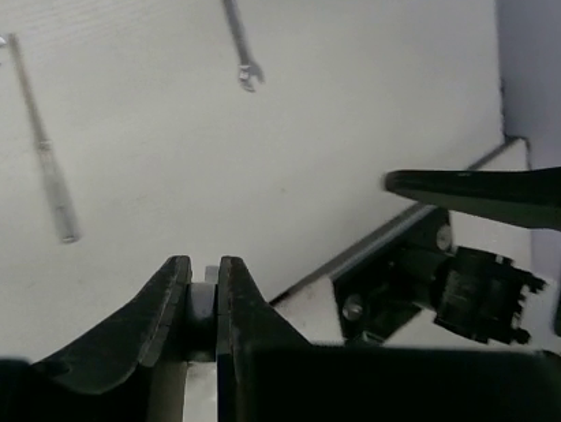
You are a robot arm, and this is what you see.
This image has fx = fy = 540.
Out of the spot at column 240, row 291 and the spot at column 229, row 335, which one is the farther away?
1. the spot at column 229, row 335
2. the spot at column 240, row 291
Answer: 2
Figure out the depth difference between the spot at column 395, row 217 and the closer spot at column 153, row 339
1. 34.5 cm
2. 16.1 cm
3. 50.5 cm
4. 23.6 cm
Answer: 3
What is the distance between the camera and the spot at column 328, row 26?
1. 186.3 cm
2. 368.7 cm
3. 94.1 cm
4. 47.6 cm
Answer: 4
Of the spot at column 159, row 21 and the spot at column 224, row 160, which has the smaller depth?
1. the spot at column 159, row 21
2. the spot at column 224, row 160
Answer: 1
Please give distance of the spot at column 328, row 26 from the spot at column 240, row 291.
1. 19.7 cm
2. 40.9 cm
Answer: 2
